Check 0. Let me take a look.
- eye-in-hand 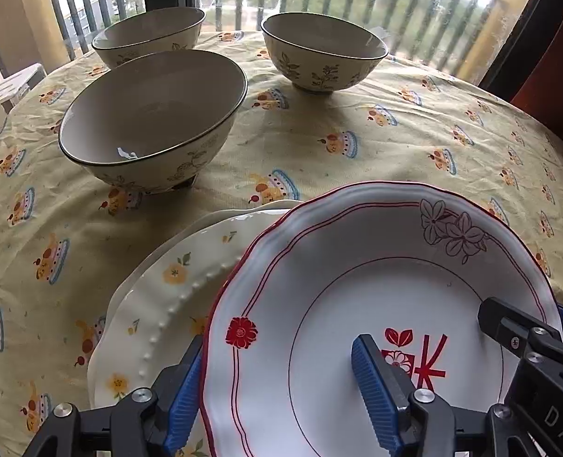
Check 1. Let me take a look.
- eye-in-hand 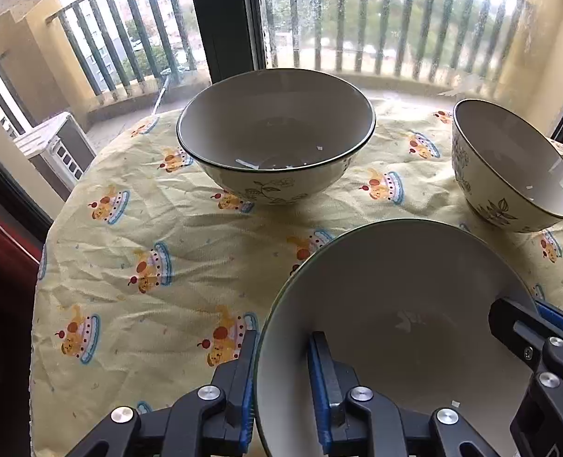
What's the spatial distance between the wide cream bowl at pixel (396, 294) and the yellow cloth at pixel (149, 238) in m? 0.176 meters.
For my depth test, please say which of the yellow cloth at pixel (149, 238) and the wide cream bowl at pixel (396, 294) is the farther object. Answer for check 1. The yellow cloth.
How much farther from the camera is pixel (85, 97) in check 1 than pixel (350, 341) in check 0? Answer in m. 1.578 meters.
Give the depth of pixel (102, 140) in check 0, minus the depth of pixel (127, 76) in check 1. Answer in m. -1.551 meters.
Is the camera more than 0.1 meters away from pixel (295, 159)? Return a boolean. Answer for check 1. True
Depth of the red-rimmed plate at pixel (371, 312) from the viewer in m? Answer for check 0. 0.127 meters.
